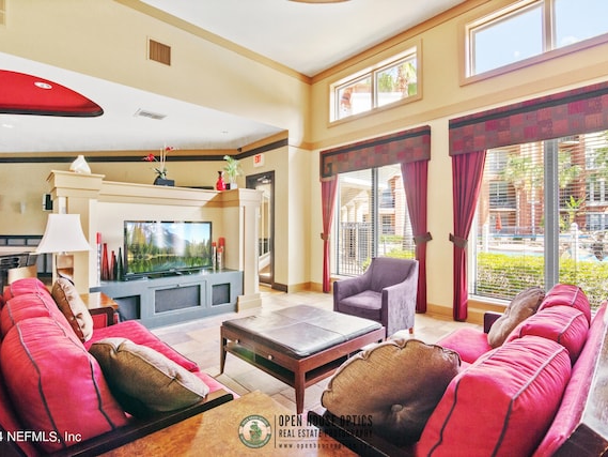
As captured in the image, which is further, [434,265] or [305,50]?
[305,50]

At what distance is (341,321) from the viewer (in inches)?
99.5

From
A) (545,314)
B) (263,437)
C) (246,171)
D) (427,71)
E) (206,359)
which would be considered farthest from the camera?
(246,171)

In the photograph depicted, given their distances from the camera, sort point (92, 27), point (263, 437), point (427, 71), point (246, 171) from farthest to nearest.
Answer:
point (246, 171) → point (427, 71) → point (92, 27) → point (263, 437)

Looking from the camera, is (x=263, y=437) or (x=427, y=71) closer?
(x=263, y=437)

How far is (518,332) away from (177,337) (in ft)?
10.5

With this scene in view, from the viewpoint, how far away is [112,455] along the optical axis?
89cm

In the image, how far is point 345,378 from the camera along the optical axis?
101 centimetres

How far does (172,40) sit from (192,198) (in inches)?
82.5

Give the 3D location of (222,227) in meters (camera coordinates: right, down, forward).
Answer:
(-1.19, -0.02, 4.77)

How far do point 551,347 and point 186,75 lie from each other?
4855 millimetres

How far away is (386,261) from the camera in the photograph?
12.9ft

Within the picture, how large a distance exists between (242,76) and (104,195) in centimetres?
270

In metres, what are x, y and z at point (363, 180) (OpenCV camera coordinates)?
(1.01, -0.81, 5.46)

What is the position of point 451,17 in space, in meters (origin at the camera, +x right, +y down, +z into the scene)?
(1.91, -2.73, 4.20)

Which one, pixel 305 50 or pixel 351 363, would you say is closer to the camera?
pixel 351 363

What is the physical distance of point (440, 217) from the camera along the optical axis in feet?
14.2

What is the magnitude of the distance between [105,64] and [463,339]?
4580mm

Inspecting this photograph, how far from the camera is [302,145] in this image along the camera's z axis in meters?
6.00

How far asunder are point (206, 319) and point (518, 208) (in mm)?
4004

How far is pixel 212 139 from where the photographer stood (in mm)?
6356

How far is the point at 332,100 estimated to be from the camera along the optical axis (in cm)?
586

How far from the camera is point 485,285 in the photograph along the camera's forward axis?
409 centimetres
